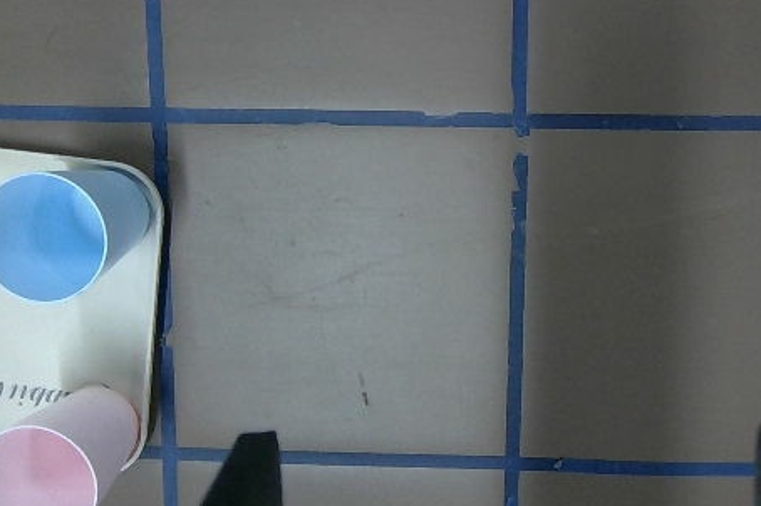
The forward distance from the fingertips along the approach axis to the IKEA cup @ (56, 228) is 13.4 inches.
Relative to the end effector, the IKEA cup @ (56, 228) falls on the left.
